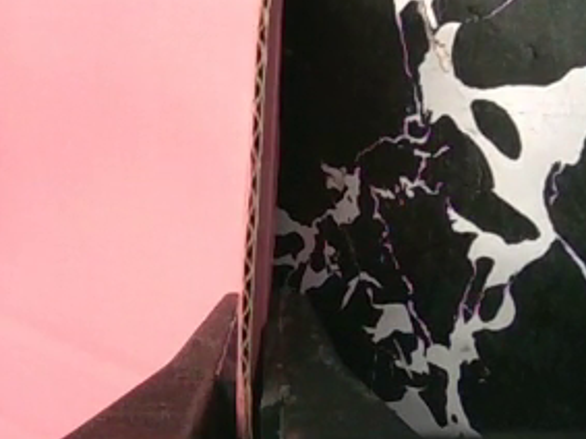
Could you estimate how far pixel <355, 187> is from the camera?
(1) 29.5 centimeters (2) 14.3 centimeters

(2)

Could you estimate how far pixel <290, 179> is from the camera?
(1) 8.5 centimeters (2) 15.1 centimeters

(2)

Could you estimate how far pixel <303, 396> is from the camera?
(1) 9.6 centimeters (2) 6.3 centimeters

(1)

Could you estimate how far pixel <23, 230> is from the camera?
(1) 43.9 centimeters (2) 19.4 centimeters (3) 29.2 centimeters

(2)

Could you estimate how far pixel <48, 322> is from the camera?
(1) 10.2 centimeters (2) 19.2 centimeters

(2)

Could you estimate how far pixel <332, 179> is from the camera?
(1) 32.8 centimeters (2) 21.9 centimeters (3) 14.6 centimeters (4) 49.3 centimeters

(3)

